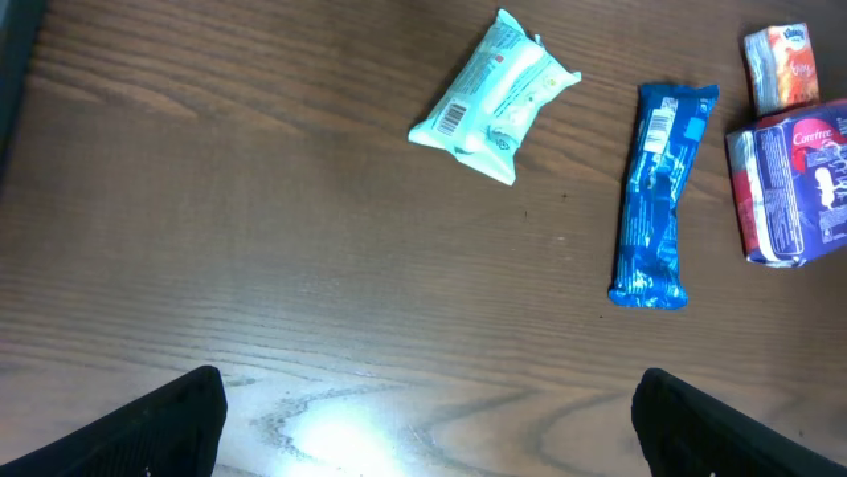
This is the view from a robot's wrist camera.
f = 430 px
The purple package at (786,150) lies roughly 401 millimetres from the fingertips.
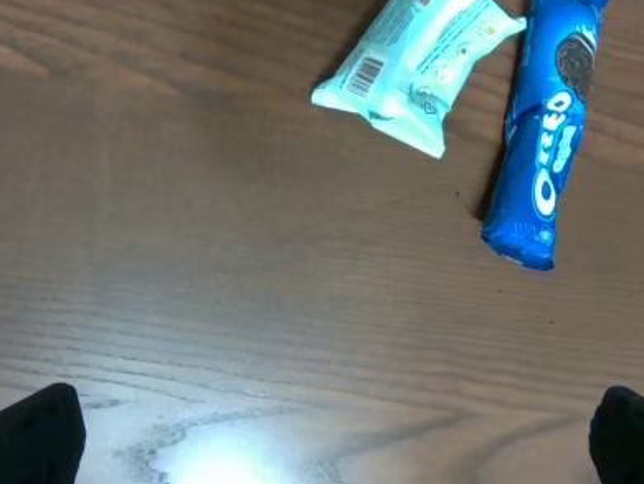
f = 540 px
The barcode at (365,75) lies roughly 247 millimetres from the fingertips.
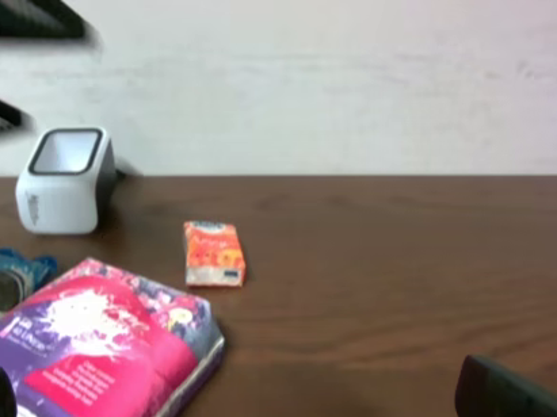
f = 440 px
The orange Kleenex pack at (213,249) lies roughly 294 millimetres from the fingertips.
